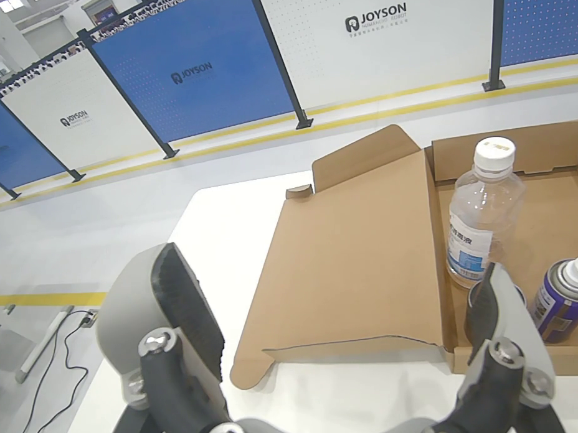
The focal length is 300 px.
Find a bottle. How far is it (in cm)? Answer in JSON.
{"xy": [487, 196], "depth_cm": 25.3}
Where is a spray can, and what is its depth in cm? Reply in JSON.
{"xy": [573, 285], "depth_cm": 23.2}
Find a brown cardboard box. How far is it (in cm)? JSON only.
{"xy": [355, 276], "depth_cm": 37.3}
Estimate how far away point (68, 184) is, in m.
3.19
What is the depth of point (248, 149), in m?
2.46
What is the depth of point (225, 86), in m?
2.37
